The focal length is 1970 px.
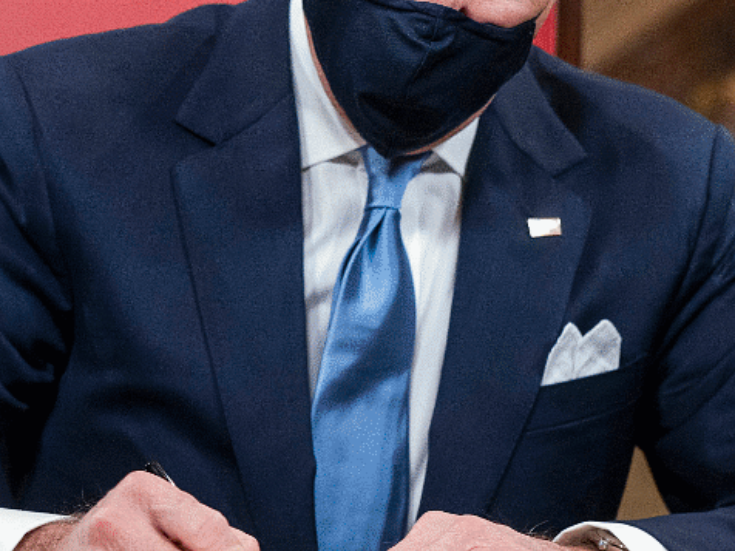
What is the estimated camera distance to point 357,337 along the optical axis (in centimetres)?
138

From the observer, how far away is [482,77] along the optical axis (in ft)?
4.52

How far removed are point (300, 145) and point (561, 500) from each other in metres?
0.33

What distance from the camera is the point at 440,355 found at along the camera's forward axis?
1.44 meters

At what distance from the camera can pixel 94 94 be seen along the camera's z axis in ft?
4.80

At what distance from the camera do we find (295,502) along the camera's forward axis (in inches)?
53.6

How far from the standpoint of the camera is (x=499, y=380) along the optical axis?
1.41 m

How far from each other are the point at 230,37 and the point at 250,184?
136 mm

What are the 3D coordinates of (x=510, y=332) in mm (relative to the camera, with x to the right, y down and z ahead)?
(103, 41, 1423)

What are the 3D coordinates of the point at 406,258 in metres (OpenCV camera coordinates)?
(0.03, -0.01, 1.39)

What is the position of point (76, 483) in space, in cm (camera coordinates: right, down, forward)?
(-21, 15, 145)

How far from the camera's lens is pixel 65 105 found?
145cm

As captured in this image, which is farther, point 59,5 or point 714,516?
point 59,5

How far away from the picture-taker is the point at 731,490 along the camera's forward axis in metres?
1.48

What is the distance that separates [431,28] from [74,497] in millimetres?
433

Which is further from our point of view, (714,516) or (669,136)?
(669,136)

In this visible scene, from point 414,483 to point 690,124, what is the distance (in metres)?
0.39

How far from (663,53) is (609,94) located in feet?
8.46

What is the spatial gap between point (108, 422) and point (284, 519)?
15 cm

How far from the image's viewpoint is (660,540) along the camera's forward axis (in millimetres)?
1201
